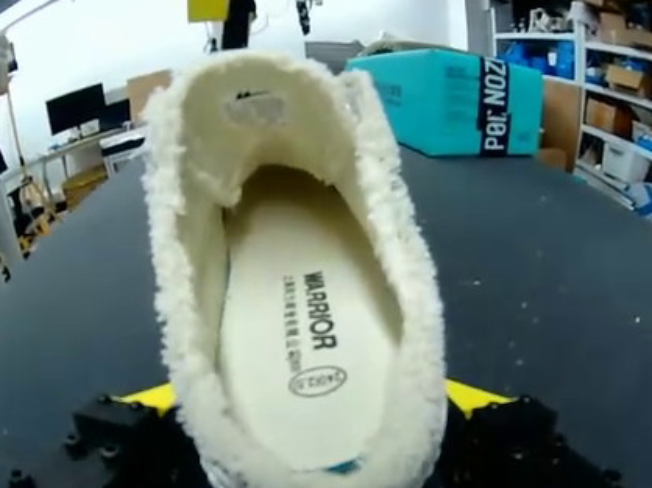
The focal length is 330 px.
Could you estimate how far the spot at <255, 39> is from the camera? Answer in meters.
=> 2.690 m.
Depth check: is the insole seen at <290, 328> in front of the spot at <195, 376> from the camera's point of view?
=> nope
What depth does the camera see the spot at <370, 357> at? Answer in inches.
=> I'd estimate 3.6 in.
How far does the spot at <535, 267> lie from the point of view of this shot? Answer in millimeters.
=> Roughly 177 mm from the viewpoint.
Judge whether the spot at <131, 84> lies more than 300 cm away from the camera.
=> nope
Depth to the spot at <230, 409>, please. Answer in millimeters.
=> Close to 65 mm.
